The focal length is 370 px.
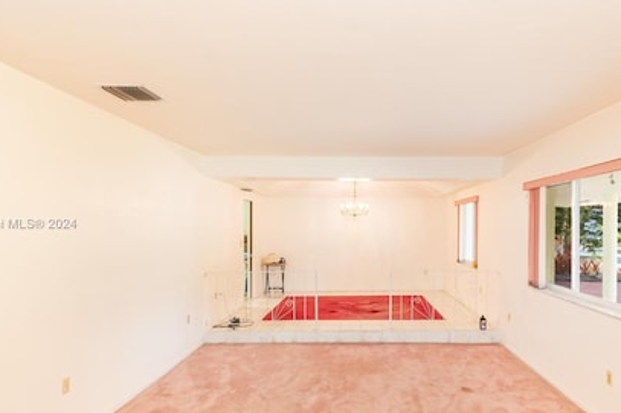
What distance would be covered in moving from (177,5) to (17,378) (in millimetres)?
2481

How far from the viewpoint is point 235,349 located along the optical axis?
509 centimetres

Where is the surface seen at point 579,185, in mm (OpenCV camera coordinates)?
(2728, -221, 3390)

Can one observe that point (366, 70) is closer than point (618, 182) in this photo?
Yes

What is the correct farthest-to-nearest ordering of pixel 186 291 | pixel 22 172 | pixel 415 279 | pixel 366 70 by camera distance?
pixel 415 279 → pixel 186 291 → pixel 22 172 → pixel 366 70

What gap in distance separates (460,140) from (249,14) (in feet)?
9.99

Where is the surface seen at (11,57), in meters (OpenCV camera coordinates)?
(-1.66, -0.84, 2.49)

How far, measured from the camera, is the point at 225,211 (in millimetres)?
6441

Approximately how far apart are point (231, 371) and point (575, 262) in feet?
12.8

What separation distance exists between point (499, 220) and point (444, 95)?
10.5ft

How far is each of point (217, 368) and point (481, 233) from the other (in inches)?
176

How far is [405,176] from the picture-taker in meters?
5.16

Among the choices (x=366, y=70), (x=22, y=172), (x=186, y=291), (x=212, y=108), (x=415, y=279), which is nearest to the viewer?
(x=366, y=70)

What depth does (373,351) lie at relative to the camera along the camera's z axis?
15.5 feet

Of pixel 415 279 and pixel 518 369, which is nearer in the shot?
pixel 518 369

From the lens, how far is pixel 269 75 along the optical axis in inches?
97.2

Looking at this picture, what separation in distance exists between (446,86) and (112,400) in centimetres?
374

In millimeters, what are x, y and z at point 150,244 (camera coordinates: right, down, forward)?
(-1593, 408, 4165)

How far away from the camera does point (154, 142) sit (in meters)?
4.30

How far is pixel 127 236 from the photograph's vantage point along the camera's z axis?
12.4 ft

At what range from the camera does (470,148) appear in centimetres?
447

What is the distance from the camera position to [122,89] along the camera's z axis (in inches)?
115
